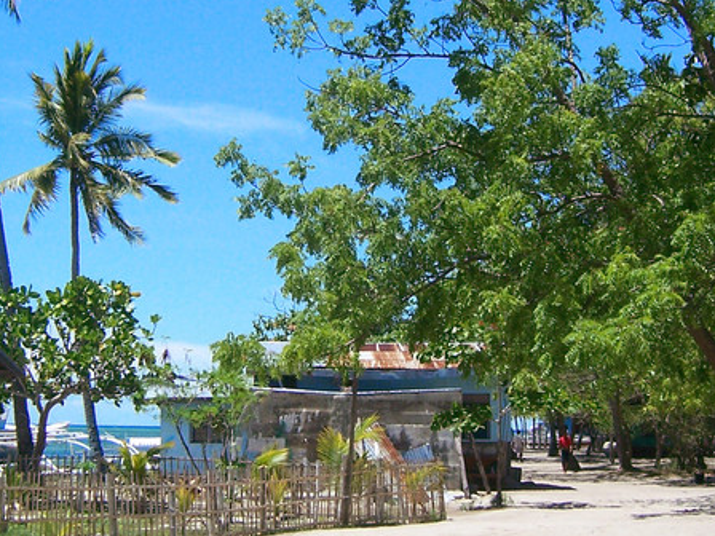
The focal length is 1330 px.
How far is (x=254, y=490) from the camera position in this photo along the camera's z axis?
881 inches

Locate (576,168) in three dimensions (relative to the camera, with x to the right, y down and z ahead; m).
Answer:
(2.36, -1.08, 14.43)

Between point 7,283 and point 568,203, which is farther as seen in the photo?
point 7,283

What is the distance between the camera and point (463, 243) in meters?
14.4

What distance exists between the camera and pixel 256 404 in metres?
32.9

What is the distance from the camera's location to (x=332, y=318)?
16212 millimetres

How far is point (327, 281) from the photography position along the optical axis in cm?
1567

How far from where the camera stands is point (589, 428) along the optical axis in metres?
56.8

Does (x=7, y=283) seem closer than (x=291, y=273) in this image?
No

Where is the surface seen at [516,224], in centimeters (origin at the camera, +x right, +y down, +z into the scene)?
(167, -47, 1418)

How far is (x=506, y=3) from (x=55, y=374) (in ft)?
50.6

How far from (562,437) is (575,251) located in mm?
33612

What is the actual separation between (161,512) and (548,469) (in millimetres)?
29093

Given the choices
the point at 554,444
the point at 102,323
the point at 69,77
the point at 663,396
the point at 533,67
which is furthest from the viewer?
the point at 554,444

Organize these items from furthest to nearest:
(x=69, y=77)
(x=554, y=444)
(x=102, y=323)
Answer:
(x=554, y=444)
(x=69, y=77)
(x=102, y=323)

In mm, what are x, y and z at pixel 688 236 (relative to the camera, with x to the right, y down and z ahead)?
(3104, -303, 12711)

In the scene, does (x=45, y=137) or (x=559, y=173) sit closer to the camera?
(x=559, y=173)

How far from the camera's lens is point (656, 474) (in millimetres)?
42004

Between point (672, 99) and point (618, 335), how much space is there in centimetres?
324

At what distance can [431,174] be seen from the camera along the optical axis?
1530 cm

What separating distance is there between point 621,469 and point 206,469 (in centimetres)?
2369

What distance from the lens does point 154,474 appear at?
21931mm

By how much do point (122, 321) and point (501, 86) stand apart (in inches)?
638
